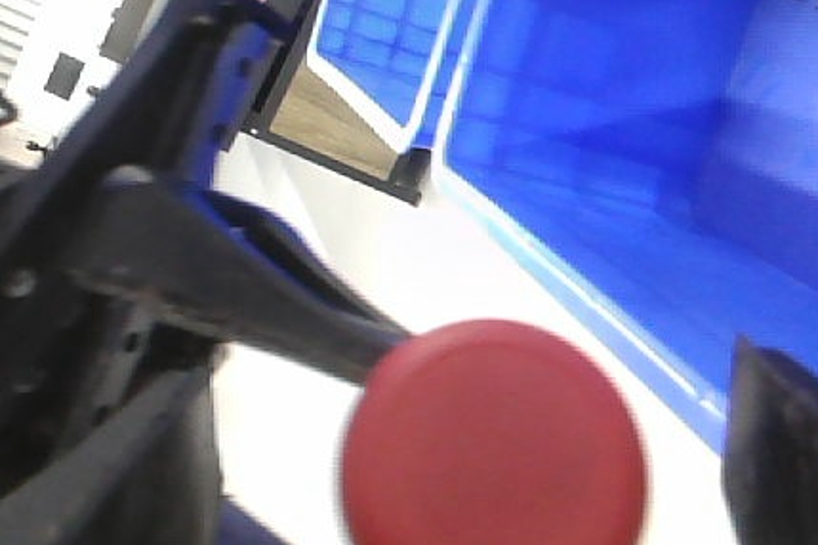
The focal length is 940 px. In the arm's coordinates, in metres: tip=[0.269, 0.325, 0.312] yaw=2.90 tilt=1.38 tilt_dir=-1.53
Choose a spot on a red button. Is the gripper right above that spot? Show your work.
Red button: at (492, 456)
Going straight down, the gripper lands at: (475, 430)
Offset right in the picture: about 0.003 m
Offset up in the picture: about -0.004 m
Picture right, in the arm's axes = (cos(yaw), sin(yaw)) = (cos(2.90), sin(2.90)) = (-0.971, 0.239)
Picture up, in the arm's axes = (-sin(yaw), cos(yaw)) = (-0.239, -0.971)
Move = offset right * picture right + offset up * picture up = 0.003 * (-0.971, 0.239) + (-0.004) * (-0.239, -0.971) = (-0.002, 0.005) m
Goal = tip + move = (0.269, 0.325) + (-0.002, 0.005) = (0.267, 0.330) m
Length of the move = sqrt((-0.002)^2 + 0.005^2) = 0.005 m
Lined up (within 0.02 m)? 0.005 < 0.02, so yes
